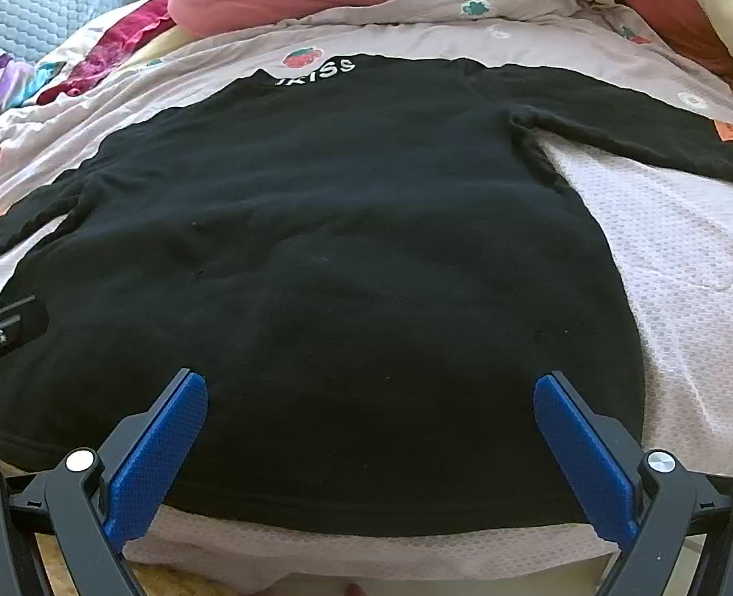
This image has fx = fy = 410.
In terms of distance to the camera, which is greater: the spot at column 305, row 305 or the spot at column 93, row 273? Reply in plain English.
Comparing the spot at column 305, row 305 with the spot at column 93, row 273, the object at greater depth is the spot at column 93, row 273.
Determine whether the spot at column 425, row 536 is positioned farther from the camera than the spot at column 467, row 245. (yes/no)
no
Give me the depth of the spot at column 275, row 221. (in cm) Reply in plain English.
The distance from the camera to the spot at column 275, row 221 is 25.2 centimetres.
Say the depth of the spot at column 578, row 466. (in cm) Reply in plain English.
From where the picture was taken, the spot at column 578, row 466 is about 8.5 centimetres away.
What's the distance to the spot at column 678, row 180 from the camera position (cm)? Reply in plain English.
The range from the camera to the spot at column 678, row 180 is 22.5 centimetres.
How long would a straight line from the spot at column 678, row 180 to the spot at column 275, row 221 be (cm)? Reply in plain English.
Measured point to point, the spot at column 678, row 180 and the spot at column 275, row 221 are 29.5 centimetres apart.
